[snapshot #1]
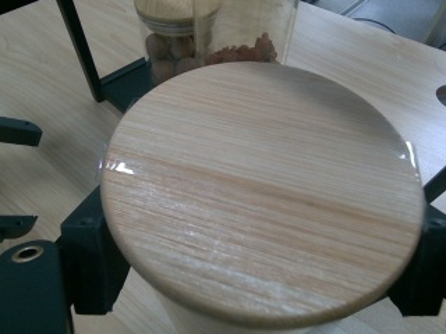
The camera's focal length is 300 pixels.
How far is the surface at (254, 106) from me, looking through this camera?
8.3 cm

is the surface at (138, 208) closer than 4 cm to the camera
no

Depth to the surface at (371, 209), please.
6.6 cm

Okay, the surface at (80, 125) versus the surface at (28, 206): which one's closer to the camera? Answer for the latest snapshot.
the surface at (28, 206)

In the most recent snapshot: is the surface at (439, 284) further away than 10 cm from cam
no

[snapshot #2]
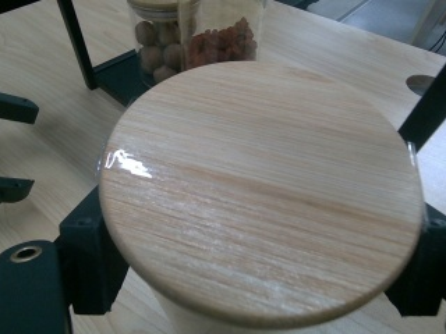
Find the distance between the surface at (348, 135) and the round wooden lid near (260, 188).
2.8 cm

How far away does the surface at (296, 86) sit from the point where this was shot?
8.7 cm

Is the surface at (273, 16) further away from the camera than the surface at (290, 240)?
yes

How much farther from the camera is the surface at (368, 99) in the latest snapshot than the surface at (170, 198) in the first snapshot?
26.5 cm

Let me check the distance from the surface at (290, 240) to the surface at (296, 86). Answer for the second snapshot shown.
4.6 cm

